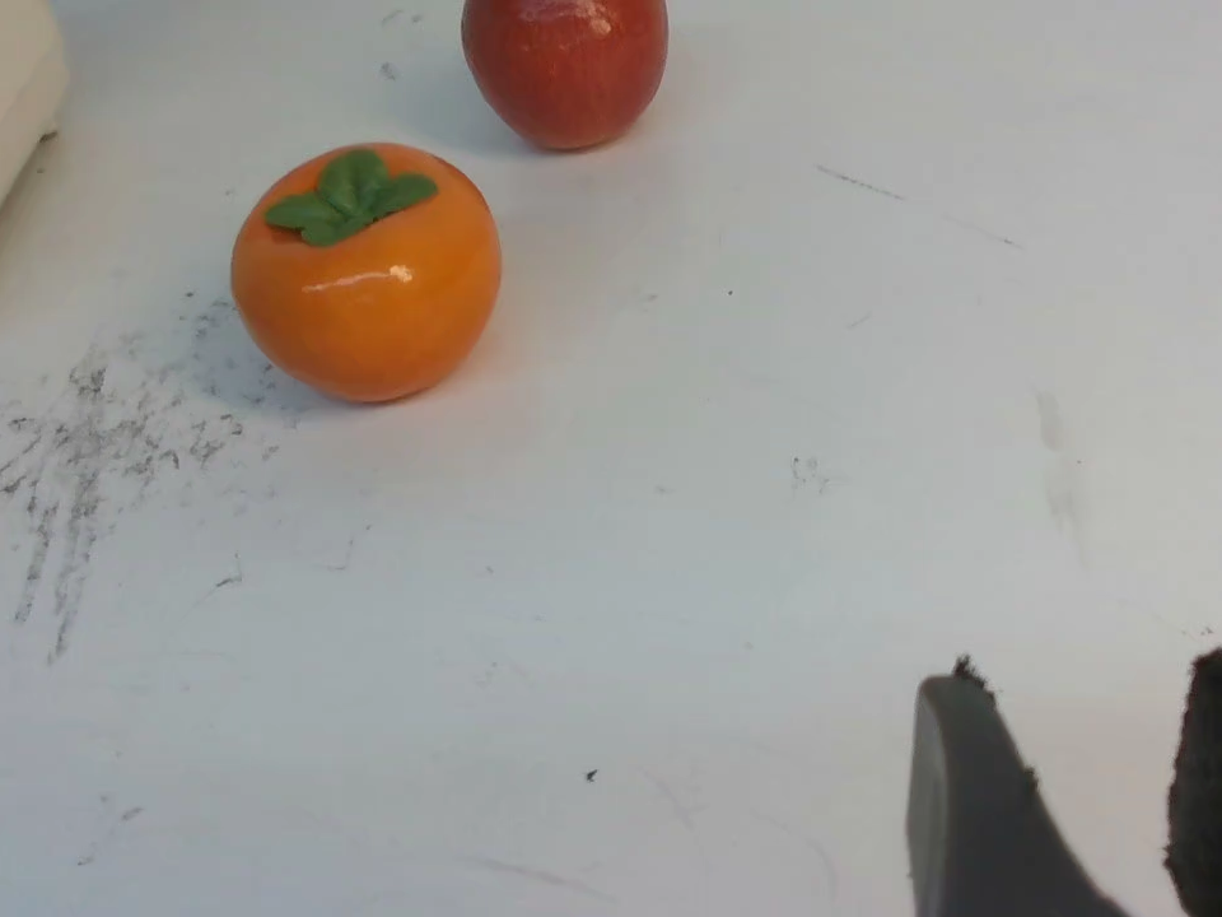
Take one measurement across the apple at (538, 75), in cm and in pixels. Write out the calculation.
Real size: about 7.4 cm
Edge pixels: (472, 75), (662, 75)
Apparent size = 662 - 472 = 190 px
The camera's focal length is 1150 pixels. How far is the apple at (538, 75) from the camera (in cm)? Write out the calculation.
Depth = focal length * real size / apparent size = 1150 * 7.4 / 190 = 44.8 cm
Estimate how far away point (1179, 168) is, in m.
0.393
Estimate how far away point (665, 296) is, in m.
0.388
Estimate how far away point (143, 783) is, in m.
0.275
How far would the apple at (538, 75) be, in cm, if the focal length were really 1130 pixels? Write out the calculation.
Depth = focal length * real size / apparent size = 1130 * 7.4 / 190 = 44.0 cm
